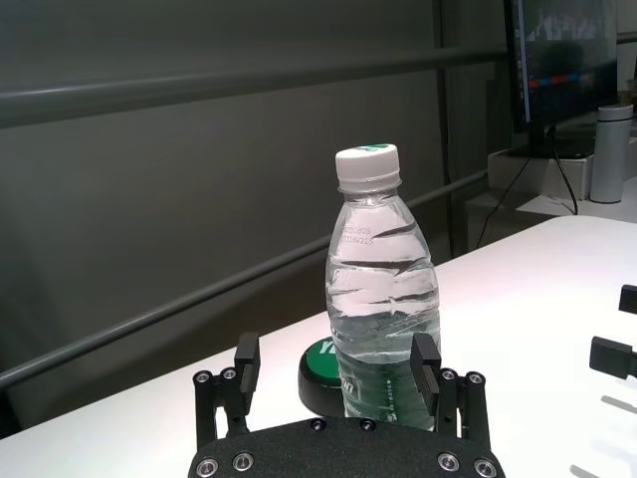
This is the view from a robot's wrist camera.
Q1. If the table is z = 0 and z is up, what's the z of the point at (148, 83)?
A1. 309mm.

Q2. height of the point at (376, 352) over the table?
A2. 122mm.

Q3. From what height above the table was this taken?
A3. 246mm.

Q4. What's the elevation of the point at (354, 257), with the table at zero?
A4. 171mm.

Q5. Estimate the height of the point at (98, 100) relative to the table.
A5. 293mm.

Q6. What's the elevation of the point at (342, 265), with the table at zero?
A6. 167mm.

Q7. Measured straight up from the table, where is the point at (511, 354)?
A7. 0mm.

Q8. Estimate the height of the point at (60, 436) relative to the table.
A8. 0mm.

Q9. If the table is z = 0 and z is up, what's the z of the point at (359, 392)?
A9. 94mm.

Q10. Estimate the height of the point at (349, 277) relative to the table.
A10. 161mm.

